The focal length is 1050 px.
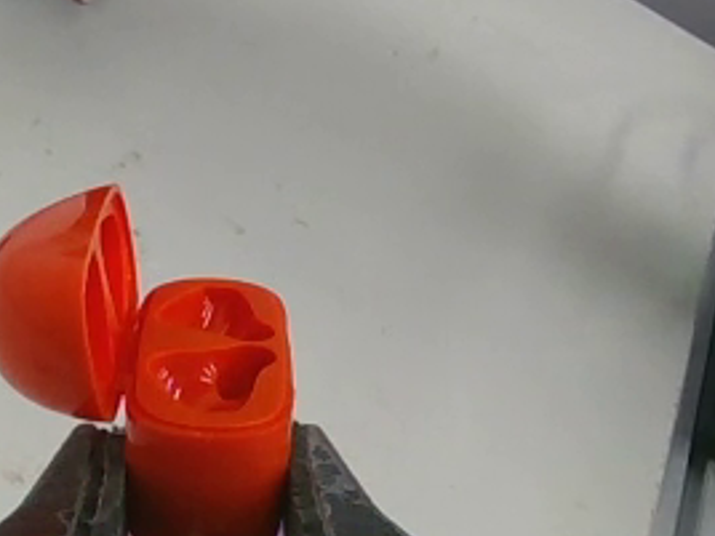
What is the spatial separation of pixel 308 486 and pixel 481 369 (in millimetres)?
296

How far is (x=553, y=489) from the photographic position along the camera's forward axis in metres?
0.38

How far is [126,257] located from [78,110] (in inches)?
11.25

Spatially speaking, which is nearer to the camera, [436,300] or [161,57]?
[436,300]

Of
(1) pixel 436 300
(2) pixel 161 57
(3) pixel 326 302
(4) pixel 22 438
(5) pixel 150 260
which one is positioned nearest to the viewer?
(4) pixel 22 438

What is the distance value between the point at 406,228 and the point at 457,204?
0.04 m

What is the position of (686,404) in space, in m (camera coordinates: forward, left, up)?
(0.450, -0.134, -0.057)

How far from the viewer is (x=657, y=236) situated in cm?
52.5

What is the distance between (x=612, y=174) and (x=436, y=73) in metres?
0.10

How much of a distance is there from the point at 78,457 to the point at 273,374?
2.6cm

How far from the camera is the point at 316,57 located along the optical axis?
1.657 feet

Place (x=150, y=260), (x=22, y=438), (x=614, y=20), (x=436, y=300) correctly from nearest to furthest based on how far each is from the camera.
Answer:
(x=22, y=438) → (x=150, y=260) → (x=436, y=300) → (x=614, y=20)

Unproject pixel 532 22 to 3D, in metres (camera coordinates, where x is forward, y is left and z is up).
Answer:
(0.628, -0.098, 0.140)

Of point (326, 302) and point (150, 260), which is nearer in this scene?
point (150, 260)

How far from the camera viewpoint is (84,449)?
125 millimetres

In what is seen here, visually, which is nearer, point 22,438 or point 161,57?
point 22,438

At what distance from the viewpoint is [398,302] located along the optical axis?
412 mm

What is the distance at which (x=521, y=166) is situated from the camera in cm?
51.7

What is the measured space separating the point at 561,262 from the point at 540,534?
0.15 metres

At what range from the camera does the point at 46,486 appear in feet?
0.36

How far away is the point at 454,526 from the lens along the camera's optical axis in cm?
34.8

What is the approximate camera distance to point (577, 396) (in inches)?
16.51

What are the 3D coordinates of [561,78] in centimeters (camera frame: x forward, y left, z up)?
(59.6, -10.9, 10.2)
